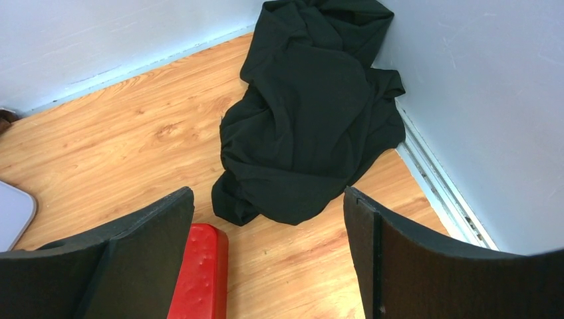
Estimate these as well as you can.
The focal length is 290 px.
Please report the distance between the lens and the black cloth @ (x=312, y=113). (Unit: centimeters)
Roughly 46.4 cm from the viewpoint.
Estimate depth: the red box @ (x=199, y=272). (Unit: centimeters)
The red box @ (x=199, y=272) sits about 37.2 cm away.
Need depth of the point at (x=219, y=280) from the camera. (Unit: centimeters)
Roughly 38.1 cm.
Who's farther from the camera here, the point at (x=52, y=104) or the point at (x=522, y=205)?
The more distant is the point at (x=52, y=104).
